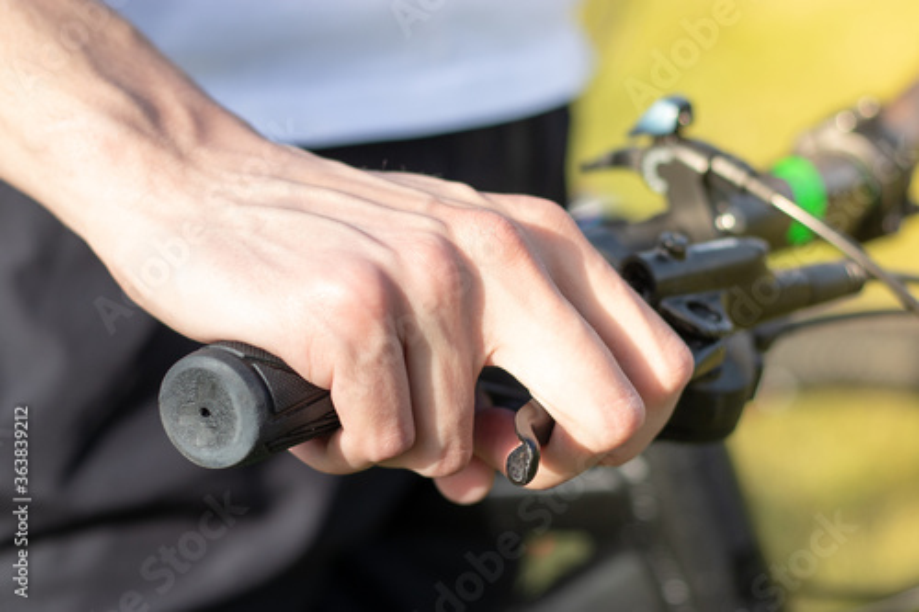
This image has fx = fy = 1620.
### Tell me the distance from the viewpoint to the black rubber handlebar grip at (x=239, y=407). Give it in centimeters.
approx. 47 cm

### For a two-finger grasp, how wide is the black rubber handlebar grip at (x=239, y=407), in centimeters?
approx. 4 cm

